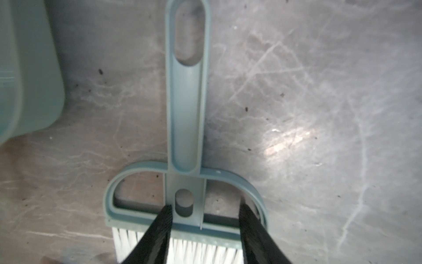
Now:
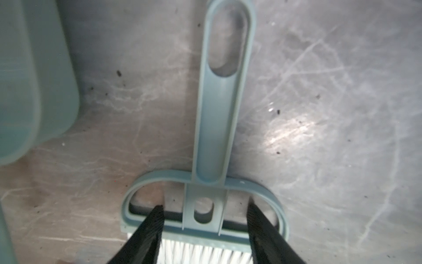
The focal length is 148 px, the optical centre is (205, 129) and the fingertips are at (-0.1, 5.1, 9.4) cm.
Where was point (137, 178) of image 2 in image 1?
[118, 172]
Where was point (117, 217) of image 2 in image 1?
[100, 212]
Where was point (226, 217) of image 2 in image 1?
[206, 210]
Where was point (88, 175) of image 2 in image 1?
[73, 168]
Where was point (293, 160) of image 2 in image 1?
[264, 157]
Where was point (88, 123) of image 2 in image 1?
[73, 117]
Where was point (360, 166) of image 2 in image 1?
[330, 164]
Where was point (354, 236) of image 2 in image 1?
[333, 239]
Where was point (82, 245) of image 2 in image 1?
[67, 241]
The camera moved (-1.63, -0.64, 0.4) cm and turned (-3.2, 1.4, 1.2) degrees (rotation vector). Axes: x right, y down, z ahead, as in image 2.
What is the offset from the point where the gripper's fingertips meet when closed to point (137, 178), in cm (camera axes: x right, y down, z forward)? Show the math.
Same point in image 1: (118, 172)
Lens distortion: small
Without the rotation = (118, 172) rotated by (3.2, -1.4, -1.2) degrees = (115, 166)
Parallax in x = 115 - 137 = -22 px
Pixels from centre = 115 - 205 = -90 px
Depth = (focal length * move right - pixels from centre * move ahead) / parallax = (148 * (-1.63) - (-90) * 0.4) / (-22) = (-241.24 - (-36)) / (-22) = -205.24 / (-22) = 9.3 cm
Right of the camera ≈ -4.3 cm
Down from the camera ≈ 2.9 cm
From the fingertips = (right, down, depth) - fingertips = (-4.3, 2.9, 9.3) - (-0.1, 5.1, 9.4) = (-4.2, -2.2, -0.1) cm
Between the fingers? no
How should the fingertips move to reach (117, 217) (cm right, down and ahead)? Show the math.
Same point in image 1: (100, 212)
Lens distortion: small
Without the rotation = (100, 212) rotated by (3.2, -1.4, -1.2) degrees = (99, 205)
Parallax in x = 99 - 117 = -18 px
Pixels from centre = 99 - 205 = -106 px
Depth = (focal length * move right - pixels from centre * move ahead) / parallax = (148 * (-1.63) - (-106) * 0.4) / (-18) = (-241.24 - (-42.4)) / (-18) = -198.84 / (-18) = 11.0 cm
Right of the camera ≈ -6.5 cm
Down from the camera ≈ 6.1 cm
From the fingertips = (right, down, depth) - fingertips = (-6.5, 6.1, 11.0) - (-0.1, 5.1, 9.4) = (-6.4, 1.0, 1.6) cm
Between the fingers? no
